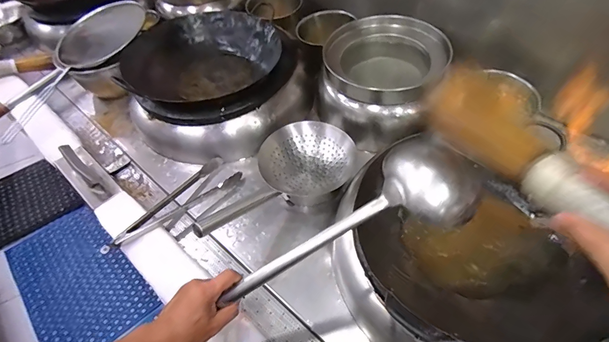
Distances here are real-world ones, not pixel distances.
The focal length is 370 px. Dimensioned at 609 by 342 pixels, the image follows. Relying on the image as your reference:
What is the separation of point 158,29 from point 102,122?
1.107 feet

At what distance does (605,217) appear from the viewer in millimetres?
327

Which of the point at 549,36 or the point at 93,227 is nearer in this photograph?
the point at 549,36

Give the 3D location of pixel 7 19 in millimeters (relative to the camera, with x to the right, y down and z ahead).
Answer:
(-1259, -643, 1551)

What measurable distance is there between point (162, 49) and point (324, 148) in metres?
0.615

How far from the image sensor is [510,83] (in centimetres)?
93.0

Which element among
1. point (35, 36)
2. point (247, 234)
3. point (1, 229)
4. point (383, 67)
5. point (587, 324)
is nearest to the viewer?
point (587, 324)

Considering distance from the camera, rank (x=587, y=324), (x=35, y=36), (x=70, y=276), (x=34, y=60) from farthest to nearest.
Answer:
(x=70, y=276) > (x=35, y=36) > (x=34, y=60) > (x=587, y=324)

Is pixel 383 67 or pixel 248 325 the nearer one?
pixel 248 325

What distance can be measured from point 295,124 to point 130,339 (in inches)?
23.81

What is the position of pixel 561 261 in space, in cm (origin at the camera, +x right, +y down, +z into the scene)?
(45.7, 16.1, 65.0)

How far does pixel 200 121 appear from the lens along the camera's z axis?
0.948 metres

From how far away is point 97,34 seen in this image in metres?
1.192

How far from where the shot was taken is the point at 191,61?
1.161 meters

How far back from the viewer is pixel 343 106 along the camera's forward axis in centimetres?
100.0

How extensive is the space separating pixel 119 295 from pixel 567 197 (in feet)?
5.729

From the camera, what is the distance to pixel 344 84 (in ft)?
3.165

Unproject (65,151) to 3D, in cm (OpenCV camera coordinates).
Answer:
(-62.4, -5.1, 95.4)

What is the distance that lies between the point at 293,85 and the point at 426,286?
2.092 feet

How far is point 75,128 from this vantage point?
1.164 m

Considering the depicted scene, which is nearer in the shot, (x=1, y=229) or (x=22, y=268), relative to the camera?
(x=22, y=268)

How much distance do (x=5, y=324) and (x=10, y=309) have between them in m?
0.062

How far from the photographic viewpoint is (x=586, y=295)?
0.599 metres
